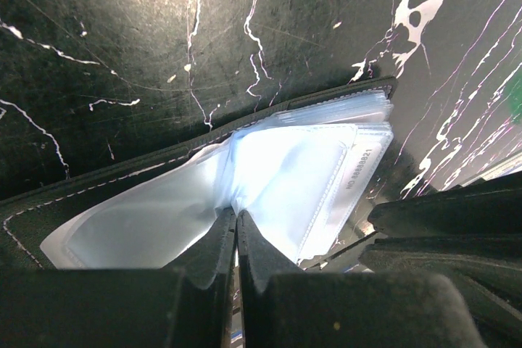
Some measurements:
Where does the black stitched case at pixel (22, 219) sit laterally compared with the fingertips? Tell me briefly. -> About 62 millimetres left.
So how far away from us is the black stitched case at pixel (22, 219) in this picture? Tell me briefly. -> It's 93 millimetres away.
